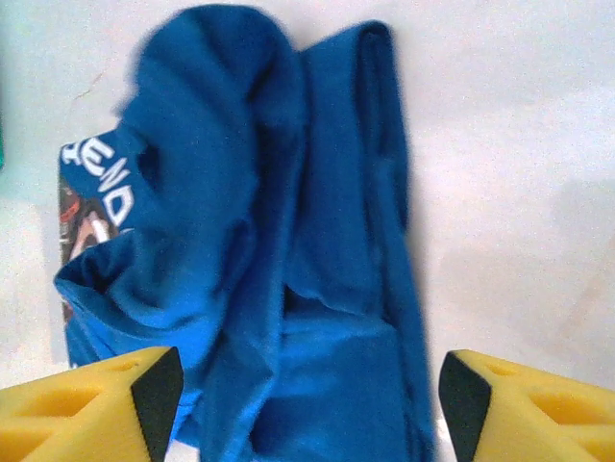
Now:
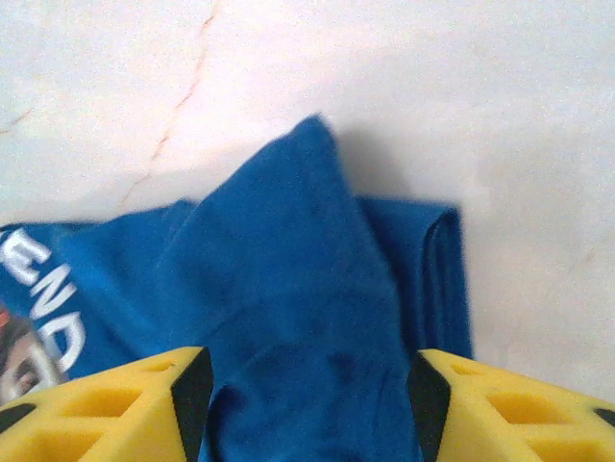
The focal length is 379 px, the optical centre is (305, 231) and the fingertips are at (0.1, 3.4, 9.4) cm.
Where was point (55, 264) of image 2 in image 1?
[116, 158]
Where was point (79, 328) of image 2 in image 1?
[129, 195]
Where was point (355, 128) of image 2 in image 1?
out of view
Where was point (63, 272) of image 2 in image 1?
[122, 163]
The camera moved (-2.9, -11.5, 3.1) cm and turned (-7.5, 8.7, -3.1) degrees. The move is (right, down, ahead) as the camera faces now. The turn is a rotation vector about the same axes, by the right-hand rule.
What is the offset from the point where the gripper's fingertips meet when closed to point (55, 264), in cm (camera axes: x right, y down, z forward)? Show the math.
Same point in image 1: (116, 158)
Lens distortion: small
Corrected for the turn = (116, 158) rotated by (7.5, -8.7, 3.1) degrees = (35, 82)
Parallax in y = 82 - 264 = -182 px
Pixels from centre = 82 - 231 = -149 px
Depth = (focal length * move down - pixels from centre * move ahead) / parallax = (379 * (-11.5) - (-149) * 3.1) / (-182) = (-4358.5 - (-461.9)) / (-182) = -3896.6 / (-182) = 21.4 cm
Right of the camera ~ -14.3 cm
Down from the camera ~ 1.9 cm
From the fingertips = (right, down, depth) - fingertips = (-14.3, 1.9, 21.4) - (0.1, 3.4, 9.4) = (-14.4, -1.5, 12.0) cm
Would closing now pinch that exact spot? no
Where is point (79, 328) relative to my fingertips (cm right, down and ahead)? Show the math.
Same point in image 1: (129, 195)
Lens distortion: small
Corrected for the turn = (129, 195) rotated by (7.5, -8.7, 3.1) degrees = (52, 126)
Parallax in y = 126 - 328 = -202 px
Pixels from centre = 126 - 231 = -105 px
Depth = (focal length * move down - pixels from centre * move ahead) / parallax = (379 * (-11.5) - (-105) * 3.1) / (-202) = (-4358.5 - (-325.5)) / (-202) = -4033 / (-202) = 20.0 cm
Right of the camera ~ -12.1 cm
Down from the camera ~ 5.2 cm
From the fingertips = (right, down, depth) - fingertips = (-12.1, 5.2, 20.0) - (0.1, 3.4, 9.4) = (-12.2, 1.8, 10.6) cm
Would closing now pinch that exact spot? no
